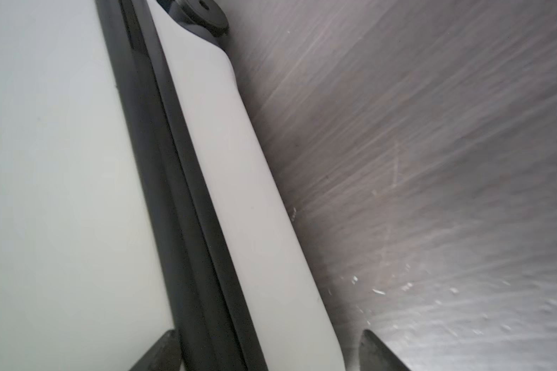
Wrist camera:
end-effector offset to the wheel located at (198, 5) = left 7 centimetres, then up 15 centimetres, then forward 25 centimetres
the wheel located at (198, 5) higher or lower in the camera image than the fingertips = higher
